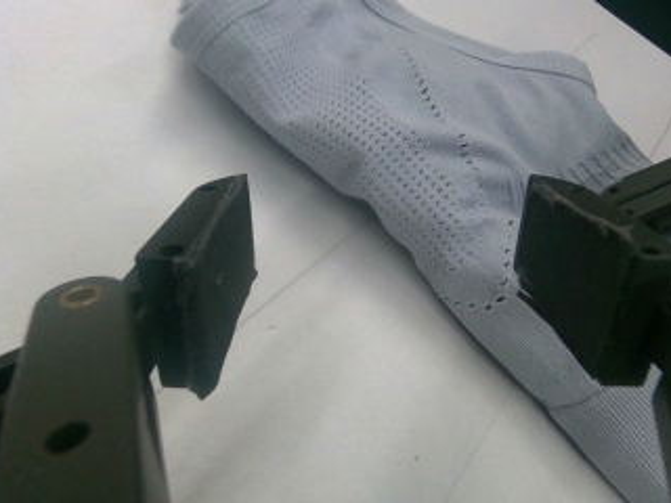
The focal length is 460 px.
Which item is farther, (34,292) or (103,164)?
(103,164)

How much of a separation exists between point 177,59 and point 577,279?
0.676ft

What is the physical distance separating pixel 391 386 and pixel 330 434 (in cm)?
3.0

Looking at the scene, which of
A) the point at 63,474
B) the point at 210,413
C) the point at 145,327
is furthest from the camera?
the point at 210,413

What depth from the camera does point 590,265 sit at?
0.285 ft

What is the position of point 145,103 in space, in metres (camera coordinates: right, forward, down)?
(-0.083, 0.202, -0.065)

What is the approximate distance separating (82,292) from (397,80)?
0.519 ft

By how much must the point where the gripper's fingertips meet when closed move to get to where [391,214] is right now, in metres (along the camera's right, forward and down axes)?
(0.013, 0.073, -0.010)

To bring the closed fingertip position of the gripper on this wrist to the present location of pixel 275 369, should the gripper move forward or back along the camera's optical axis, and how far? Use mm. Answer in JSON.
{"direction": "forward", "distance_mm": 52}

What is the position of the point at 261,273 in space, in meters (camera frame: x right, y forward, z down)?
(-0.028, 0.177, 0.009)

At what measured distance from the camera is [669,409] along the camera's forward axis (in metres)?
0.074

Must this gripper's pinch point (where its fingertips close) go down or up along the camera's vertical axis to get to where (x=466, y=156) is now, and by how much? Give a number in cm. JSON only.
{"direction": "up", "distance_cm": 3.4}

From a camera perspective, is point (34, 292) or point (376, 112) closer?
point (34, 292)

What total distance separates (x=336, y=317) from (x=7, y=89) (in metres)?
0.159

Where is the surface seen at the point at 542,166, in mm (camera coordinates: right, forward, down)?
(98, 210, -40)

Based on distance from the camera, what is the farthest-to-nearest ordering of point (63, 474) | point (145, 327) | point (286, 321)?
1. point (286, 321)
2. point (145, 327)
3. point (63, 474)

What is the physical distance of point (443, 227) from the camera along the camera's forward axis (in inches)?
6.79

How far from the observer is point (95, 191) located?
0.174 meters

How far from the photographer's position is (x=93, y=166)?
179 millimetres

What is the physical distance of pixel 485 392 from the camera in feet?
0.588

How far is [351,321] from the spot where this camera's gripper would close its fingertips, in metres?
0.077

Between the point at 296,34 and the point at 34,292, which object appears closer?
the point at 34,292

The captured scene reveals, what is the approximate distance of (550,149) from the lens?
0.214 m

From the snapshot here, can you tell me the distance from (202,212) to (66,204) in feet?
0.348

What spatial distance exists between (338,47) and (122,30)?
0.345ft

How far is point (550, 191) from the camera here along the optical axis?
100 mm

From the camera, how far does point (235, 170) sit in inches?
7.79
